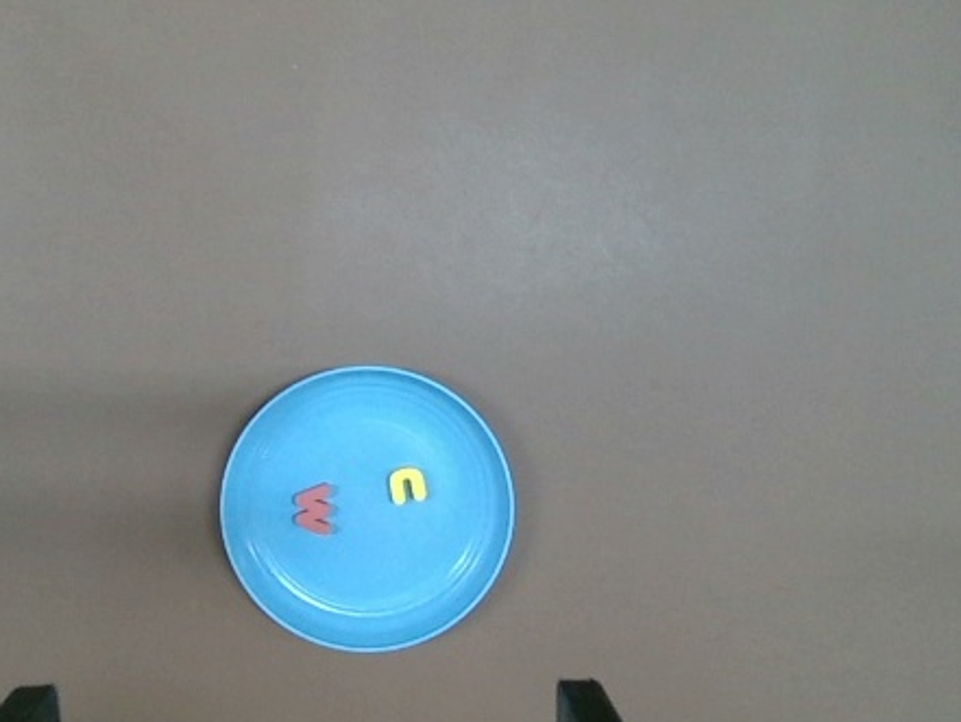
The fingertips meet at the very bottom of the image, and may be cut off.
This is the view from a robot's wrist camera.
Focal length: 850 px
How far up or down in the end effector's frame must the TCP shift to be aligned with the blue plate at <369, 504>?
0.070m down
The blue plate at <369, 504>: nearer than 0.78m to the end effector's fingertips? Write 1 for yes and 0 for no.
1
